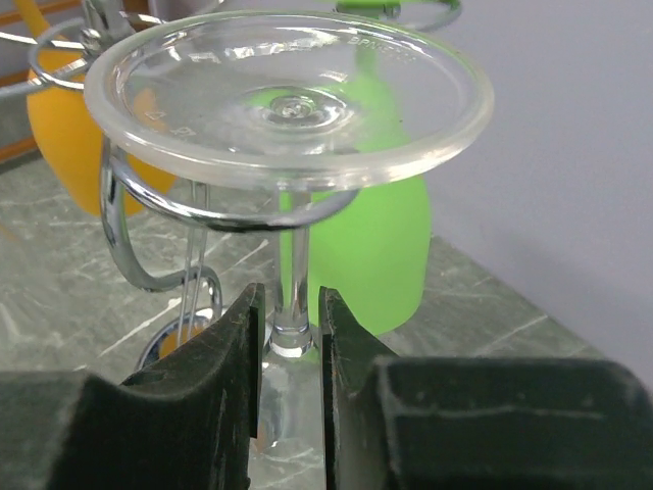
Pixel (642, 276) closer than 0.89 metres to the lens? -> yes
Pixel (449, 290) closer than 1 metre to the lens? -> yes
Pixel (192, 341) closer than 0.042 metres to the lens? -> no
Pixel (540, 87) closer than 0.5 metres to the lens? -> yes
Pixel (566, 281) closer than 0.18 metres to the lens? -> no
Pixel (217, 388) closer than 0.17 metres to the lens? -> yes
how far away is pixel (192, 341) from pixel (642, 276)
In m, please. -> roughly 0.414 metres
